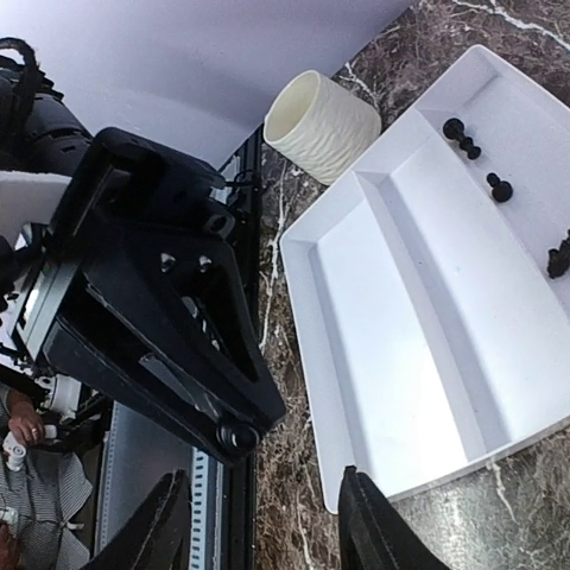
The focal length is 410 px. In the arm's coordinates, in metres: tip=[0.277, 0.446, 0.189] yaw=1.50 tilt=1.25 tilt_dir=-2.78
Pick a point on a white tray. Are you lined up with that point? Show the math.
White tray: at (447, 353)
Where the gripper would land if it went straight down: (505, 485)
Offset right in the picture ≈ -0.018 m
Offset up in the picture ≈ 0.090 m
Picture right, in the arm's axes = (cos(yaw), sin(yaw)) = (cos(1.50), sin(1.50)) = (0.071, 0.997)
Picture up, in the arm's axes = (-sin(yaw), cos(yaw)) = (-0.997, 0.071)
Move = offset right × picture right + offset up × picture up = -0.018 × (0.071, 0.997) + 0.090 × (-0.997, 0.071) = (-0.091, -0.012) m
New position = tip + move = (0.277, 0.446) + (-0.091, -0.012) = (0.186, 0.434) m
Distance to move = √((-0.091)² + (-0.012)²) = 0.092 m
Lined up (within 0.02 m)? 0.092 ≥ 0.02, so no
